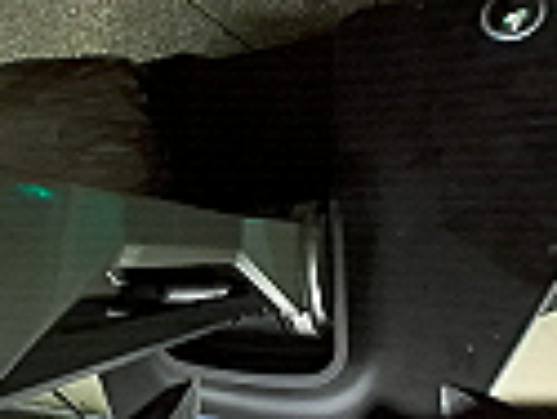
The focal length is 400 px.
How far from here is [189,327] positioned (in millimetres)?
223

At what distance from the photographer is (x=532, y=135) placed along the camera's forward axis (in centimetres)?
36.3

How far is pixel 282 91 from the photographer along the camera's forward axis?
0.464 meters

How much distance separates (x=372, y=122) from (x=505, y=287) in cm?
19.5

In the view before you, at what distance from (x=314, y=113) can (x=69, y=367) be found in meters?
0.359

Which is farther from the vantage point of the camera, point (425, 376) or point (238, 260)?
point (425, 376)

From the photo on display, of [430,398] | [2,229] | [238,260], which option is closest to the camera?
[2,229]

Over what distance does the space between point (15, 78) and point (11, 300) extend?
12.99 inches

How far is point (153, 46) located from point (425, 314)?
77.5cm

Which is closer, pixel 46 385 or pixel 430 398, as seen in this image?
pixel 46 385

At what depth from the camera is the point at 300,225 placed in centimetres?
32.5

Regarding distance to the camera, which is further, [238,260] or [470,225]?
[470,225]

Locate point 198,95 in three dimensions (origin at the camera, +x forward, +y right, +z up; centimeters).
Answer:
(50.8, -10.2, 14.5)

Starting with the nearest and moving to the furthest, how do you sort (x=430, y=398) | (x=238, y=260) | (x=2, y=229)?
(x=2, y=229)
(x=238, y=260)
(x=430, y=398)

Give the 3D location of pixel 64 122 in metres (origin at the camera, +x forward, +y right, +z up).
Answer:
(0.358, -0.193, 0.079)

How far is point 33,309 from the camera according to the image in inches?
4.86

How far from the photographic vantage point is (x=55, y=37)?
3.046ft

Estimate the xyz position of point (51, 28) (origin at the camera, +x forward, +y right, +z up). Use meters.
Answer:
(0.925, -0.532, 0.424)

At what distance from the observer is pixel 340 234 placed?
360mm

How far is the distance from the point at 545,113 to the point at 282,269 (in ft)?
0.900

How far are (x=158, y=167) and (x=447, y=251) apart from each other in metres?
0.294

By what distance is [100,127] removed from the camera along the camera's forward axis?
0.373 metres

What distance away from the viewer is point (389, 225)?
0.385 m
